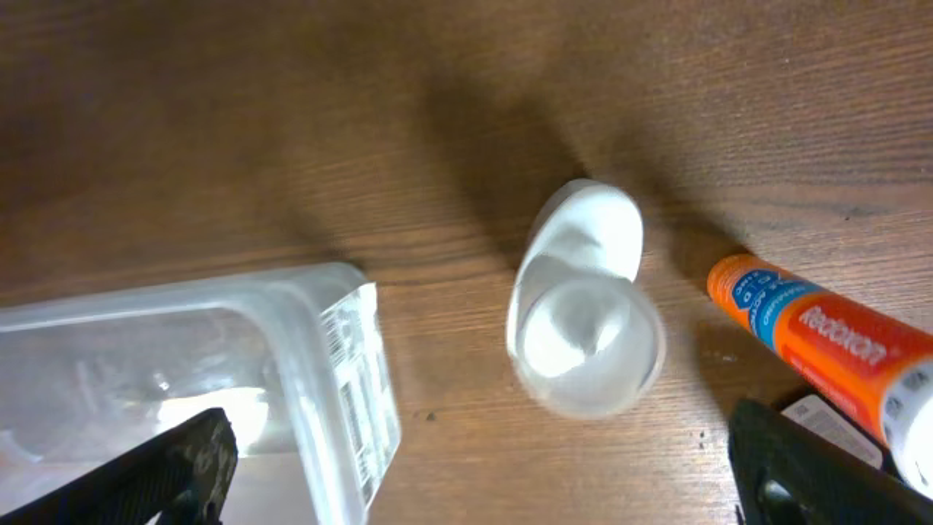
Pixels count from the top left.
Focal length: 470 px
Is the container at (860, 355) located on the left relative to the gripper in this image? no
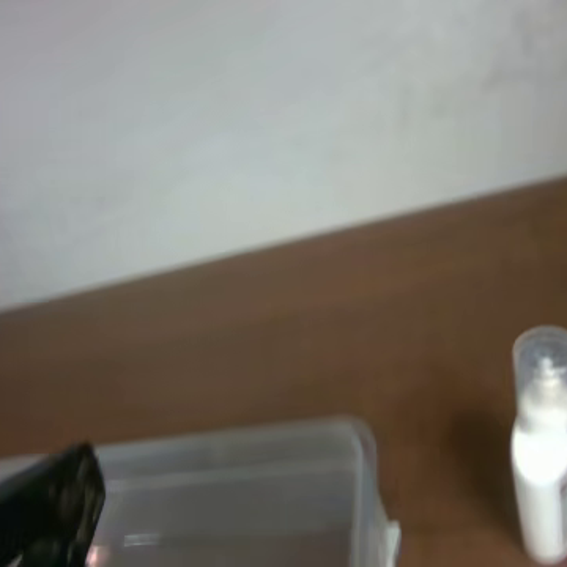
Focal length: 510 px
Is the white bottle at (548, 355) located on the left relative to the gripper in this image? no
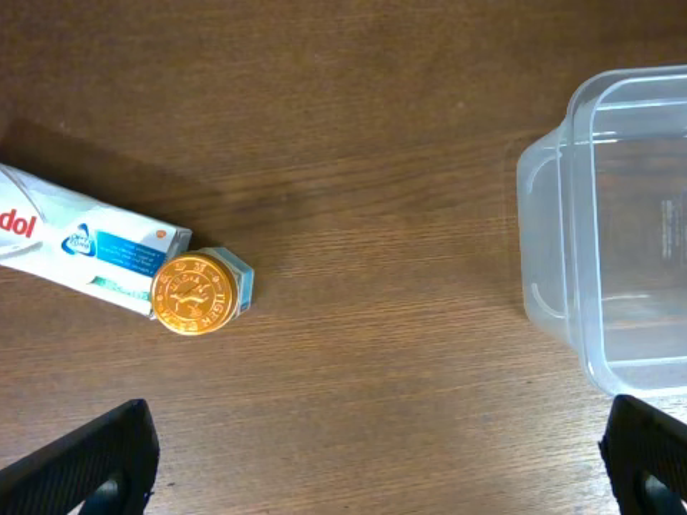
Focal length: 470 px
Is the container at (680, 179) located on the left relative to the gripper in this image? no
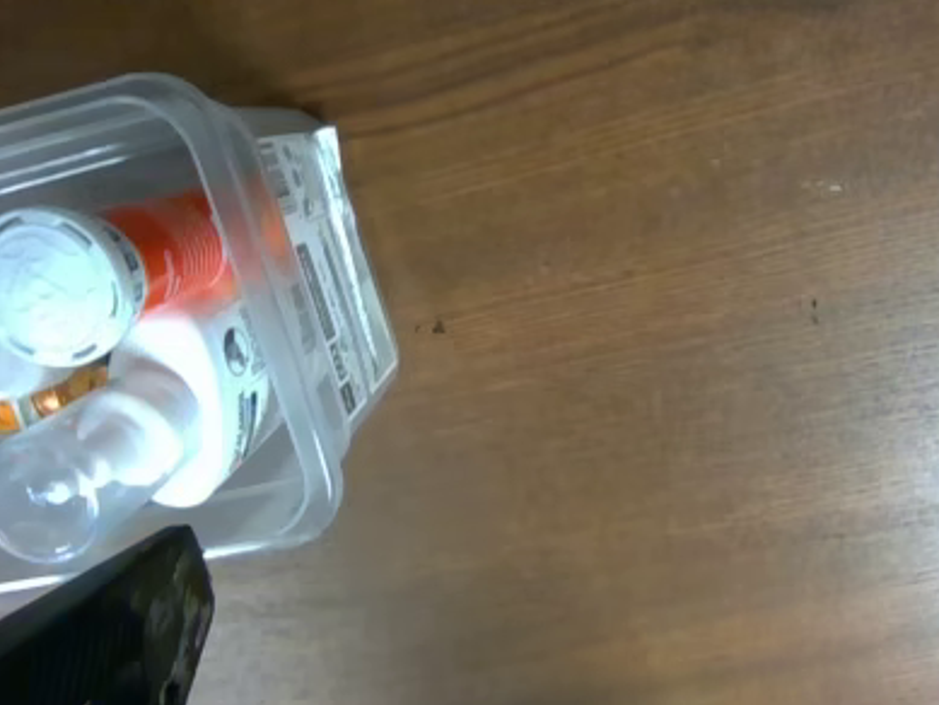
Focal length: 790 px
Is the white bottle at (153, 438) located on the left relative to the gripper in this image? yes
